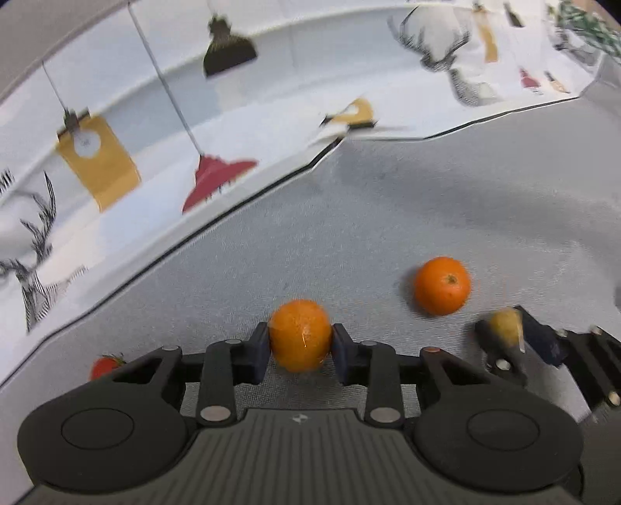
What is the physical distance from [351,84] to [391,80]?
0.06m

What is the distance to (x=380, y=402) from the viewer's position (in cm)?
6.5

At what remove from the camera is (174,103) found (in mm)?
234

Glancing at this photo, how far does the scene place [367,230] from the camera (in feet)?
0.67

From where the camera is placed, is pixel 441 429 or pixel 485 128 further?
pixel 485 128

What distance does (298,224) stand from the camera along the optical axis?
0.691 ft

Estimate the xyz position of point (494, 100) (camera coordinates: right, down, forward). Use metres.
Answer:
(0.289, -0.240, 0.313)

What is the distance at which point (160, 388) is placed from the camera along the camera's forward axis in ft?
0.22

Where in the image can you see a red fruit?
(105, 365)

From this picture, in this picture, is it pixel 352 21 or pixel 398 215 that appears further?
pixel 352 21

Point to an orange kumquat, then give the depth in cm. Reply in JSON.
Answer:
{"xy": [299, 334], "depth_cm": 13.0}

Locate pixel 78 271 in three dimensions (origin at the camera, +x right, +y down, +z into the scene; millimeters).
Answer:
(-219, 11, 220)

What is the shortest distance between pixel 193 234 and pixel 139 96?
0.15 m

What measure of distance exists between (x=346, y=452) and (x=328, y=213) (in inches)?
7.07

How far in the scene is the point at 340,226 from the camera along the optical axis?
207 millimetres

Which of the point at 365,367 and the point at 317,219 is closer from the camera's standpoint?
the point at 365,367

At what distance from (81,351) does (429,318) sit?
0.27m

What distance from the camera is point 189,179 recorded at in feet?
0.81

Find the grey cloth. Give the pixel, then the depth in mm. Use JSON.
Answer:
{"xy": [388, 233], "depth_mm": 200}

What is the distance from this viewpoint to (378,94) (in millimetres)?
278
